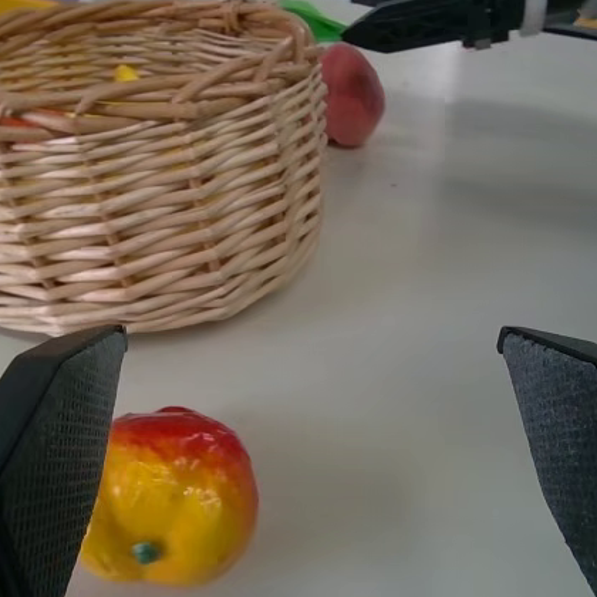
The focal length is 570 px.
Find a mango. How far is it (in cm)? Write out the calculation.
Position in the image: (169, 496)
Edges: (157, 582), (199, 414)
Size in pixels = sqrt((199 - 157)^2 + (582 - 414)^2) = 173 px
Real size: about 4.6 cm
Depth = focal length * real size / size in pixels = 570 * 4.6 / 173 = 15.2 cm
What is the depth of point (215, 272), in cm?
23.0
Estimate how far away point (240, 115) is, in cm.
20.7
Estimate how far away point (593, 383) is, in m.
0.076
